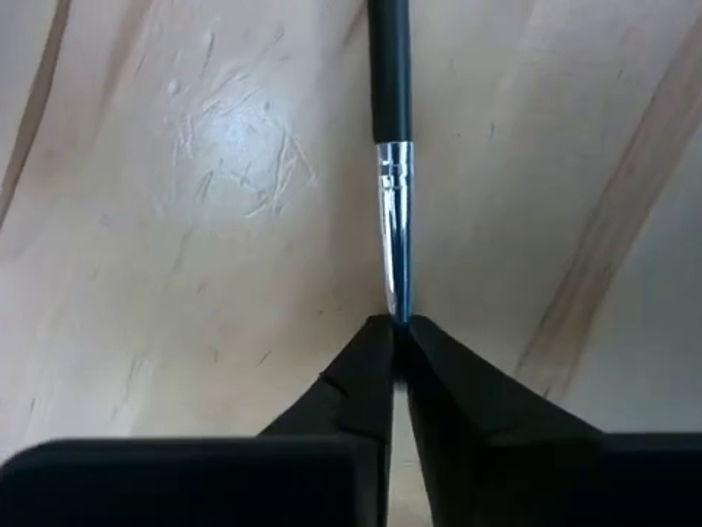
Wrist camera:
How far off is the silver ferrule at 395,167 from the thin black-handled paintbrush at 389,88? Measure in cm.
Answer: about 1.5 cm
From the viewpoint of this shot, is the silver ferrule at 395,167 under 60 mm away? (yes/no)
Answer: no
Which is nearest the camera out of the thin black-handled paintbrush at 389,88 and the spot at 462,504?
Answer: the spot at 462,504
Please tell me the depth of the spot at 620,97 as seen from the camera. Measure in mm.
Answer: about 96 mm
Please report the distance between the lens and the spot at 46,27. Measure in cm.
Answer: about 9.2 cm
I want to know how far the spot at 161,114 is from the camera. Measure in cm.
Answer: about 9.6 cm
